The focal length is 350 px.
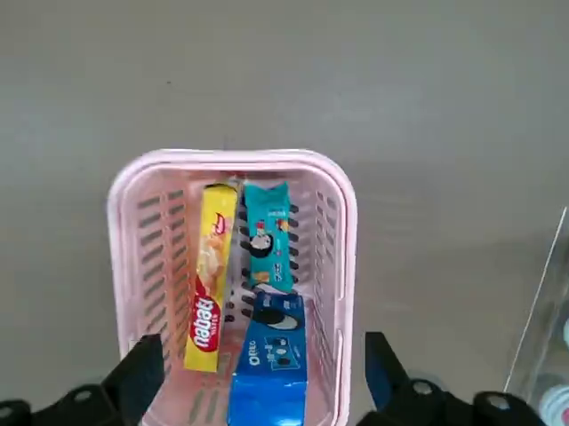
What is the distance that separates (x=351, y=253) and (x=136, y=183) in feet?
0.600

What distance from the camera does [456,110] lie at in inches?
15.85

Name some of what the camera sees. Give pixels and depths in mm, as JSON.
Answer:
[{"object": "yellow box", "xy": [211, 288], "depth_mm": 342}, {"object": "blue packet", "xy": [269, 357], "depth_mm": 302}]

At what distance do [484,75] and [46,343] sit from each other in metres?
0.650

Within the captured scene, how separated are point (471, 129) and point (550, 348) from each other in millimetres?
312

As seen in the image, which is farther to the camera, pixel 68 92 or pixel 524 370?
pixel 524 370

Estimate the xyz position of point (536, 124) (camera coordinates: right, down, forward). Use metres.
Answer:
(0.297, -0.107, 0.404)

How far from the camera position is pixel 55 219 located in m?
0.431

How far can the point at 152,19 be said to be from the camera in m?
0.389

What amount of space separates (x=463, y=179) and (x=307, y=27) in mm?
258

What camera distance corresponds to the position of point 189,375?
15.16 inches

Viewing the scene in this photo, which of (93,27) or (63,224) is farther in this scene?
(63,224)

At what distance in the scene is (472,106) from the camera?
0.402 meters

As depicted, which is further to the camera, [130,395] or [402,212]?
[402,212]

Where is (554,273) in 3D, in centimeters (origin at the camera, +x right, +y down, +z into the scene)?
(34.2, 7.6, 43.5)

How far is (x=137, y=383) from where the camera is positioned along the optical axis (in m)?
0.118

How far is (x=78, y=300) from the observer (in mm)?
450

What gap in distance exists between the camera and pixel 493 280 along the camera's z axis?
0.438 metres
